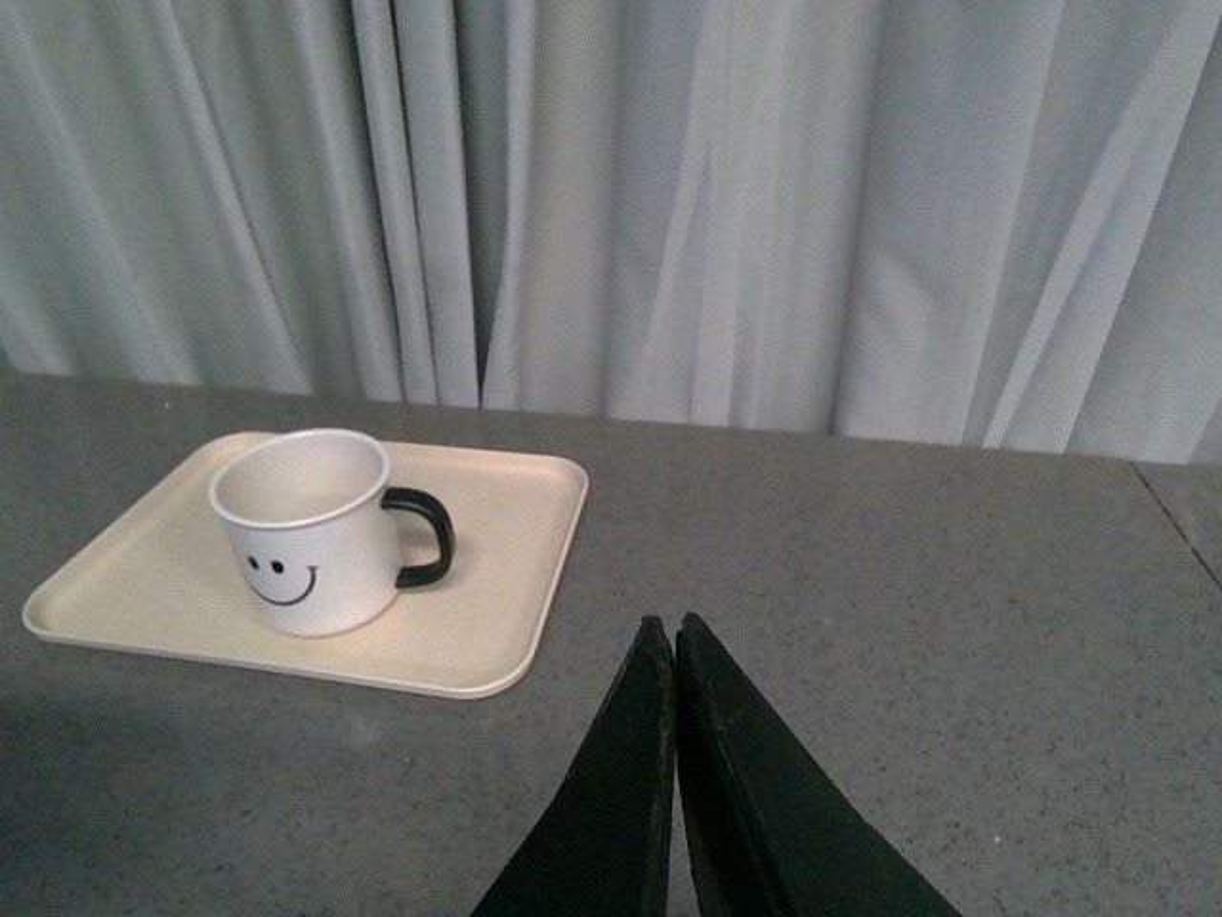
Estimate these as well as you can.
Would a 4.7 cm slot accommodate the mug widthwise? No.
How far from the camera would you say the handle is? 40.2 cm.
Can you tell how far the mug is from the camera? 44.3 cm.
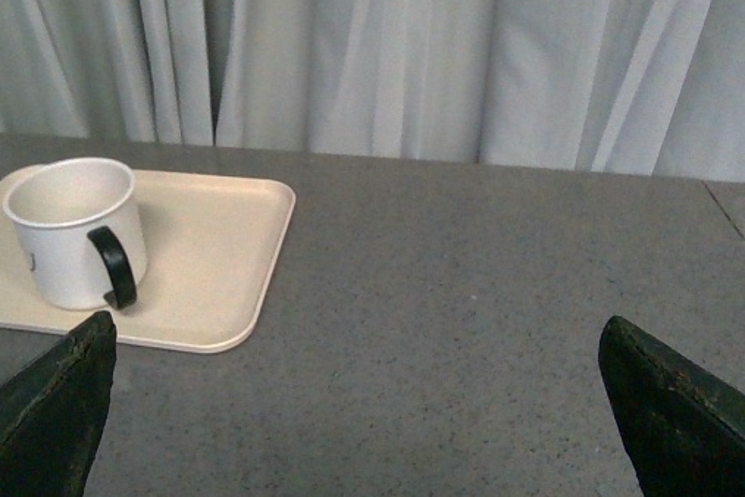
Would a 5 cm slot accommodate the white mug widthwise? No.
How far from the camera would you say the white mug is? 39.8 cm.
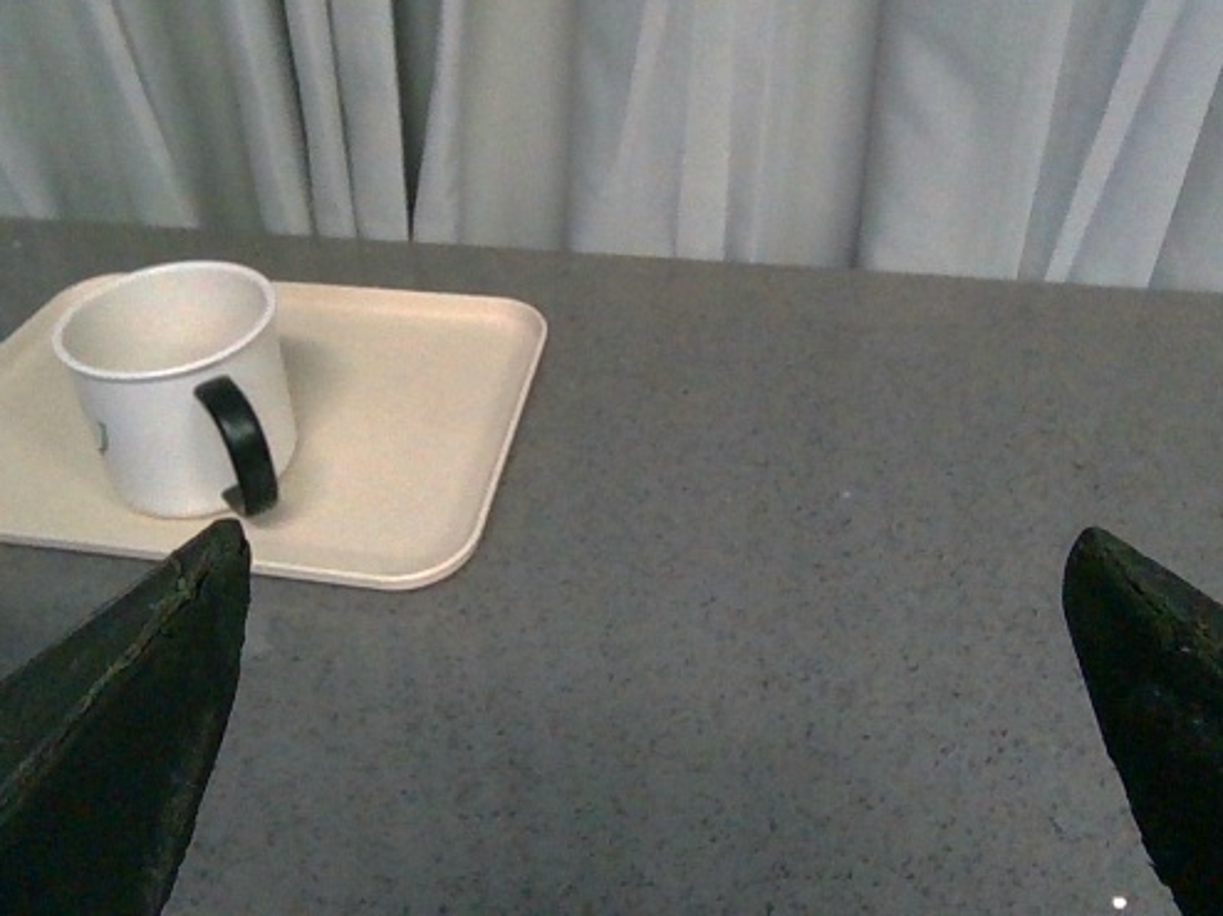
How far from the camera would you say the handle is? 40.7 cm.
